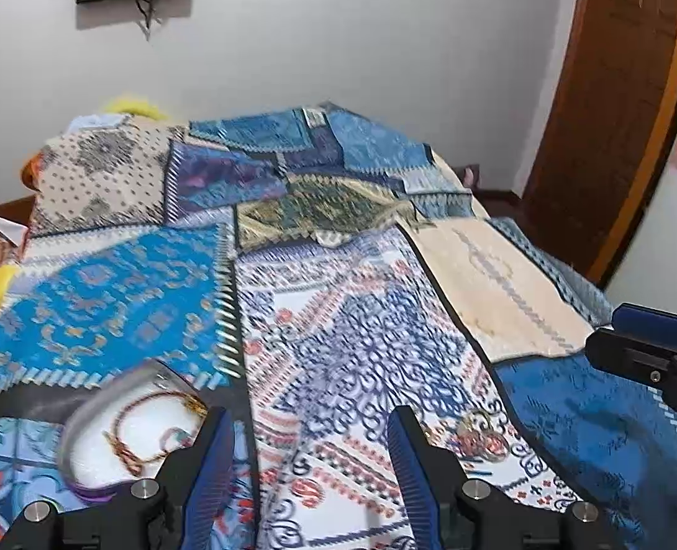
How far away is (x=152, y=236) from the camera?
40.0 cm

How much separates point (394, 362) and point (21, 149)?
5.169 feet

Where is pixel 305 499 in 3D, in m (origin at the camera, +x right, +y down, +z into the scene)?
(-0.015, 0.105, 0.158)

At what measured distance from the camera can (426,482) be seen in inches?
3.06

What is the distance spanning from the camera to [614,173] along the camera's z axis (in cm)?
146.0

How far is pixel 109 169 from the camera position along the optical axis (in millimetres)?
494

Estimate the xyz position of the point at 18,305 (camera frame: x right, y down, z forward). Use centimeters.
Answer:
(-26.9, 1.6, 23.8)

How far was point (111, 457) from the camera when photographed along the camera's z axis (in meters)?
0.17

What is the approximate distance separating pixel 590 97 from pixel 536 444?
6.880ft

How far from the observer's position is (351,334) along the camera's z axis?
25.4 cm

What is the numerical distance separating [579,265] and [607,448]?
1919 mm

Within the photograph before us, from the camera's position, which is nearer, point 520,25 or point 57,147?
point 57,147

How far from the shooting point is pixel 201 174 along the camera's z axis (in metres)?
0.60

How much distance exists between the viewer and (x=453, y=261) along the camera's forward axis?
377mm

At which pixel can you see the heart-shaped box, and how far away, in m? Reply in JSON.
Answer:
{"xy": [124, 435], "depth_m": 0.180}

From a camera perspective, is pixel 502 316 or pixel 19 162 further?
pixel 19 162

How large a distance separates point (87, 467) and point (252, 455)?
0.10 meters

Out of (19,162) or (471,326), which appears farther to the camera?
(19,162)
